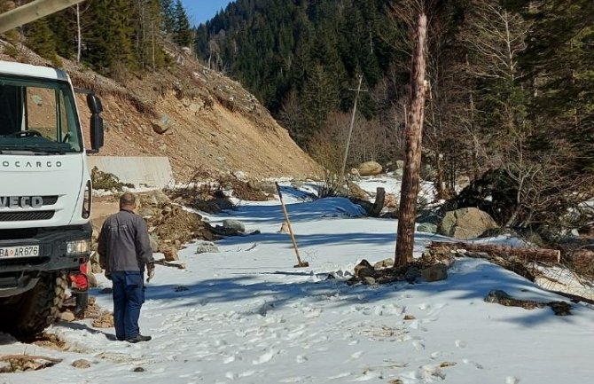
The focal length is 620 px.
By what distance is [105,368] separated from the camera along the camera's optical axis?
6.05 m

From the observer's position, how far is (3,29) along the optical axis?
6.94 metres

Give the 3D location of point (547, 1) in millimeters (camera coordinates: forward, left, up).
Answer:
(16391, -6576, 5005)

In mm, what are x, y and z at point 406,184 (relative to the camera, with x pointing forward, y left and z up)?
(10070, -1766, 114)

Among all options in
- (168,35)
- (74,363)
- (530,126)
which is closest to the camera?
(74,363)

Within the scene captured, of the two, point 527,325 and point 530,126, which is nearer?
point 527,325

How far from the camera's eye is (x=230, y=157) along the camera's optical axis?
4444 centimetres

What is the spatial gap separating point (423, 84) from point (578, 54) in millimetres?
8233

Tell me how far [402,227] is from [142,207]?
11.7m

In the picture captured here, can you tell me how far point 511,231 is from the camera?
46.3ft

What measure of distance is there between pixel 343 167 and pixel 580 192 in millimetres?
21780

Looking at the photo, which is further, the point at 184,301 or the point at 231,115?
the point at 231,115

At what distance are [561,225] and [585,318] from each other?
811cm

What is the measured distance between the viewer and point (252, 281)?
1071 centimetres

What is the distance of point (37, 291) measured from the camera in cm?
699

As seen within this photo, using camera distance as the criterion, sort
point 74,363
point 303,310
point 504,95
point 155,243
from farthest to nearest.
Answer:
point 504,95, point 155,243, point 303,310, point 74,363

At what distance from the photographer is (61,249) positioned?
6.60m

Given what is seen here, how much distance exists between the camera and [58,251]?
657 cm

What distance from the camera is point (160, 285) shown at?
434 inches

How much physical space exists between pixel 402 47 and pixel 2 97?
15.3 metres

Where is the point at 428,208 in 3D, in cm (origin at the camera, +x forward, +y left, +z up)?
(2217, -468, -60)

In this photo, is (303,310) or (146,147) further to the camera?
(146,147)

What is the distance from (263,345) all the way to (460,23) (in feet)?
50.4
